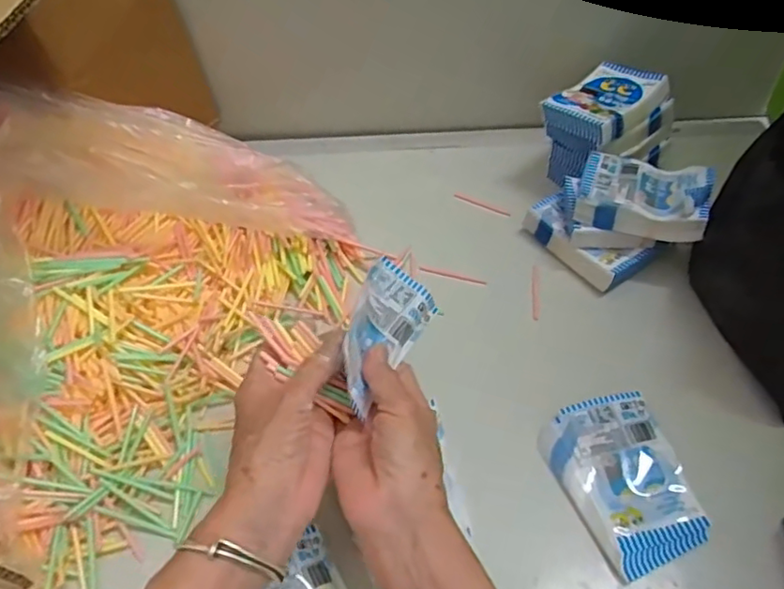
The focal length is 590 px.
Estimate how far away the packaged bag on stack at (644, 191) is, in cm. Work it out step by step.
Opposite edges: (578, 189), (710, 207)
Actual size ~ 11.6 cm
Apparent size = sqrt((710 - 578)**2 + (207 - 189)**2) = 133 px
Distance = focal length * actual size / apparent size = 590 * 11.6 / 133 = 51.5 cm
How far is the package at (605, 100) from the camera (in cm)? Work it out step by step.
Opposite edges: (545, 126), (668, 78)
Actual size ~ 12.7 cm
Apparent size = sqrt((668 - 545)**2 + (126 - 78)**2) = 132 px
Distance = focal length * actual size / apparent size = 590 * 12.7 / 132 = 56.8 cm
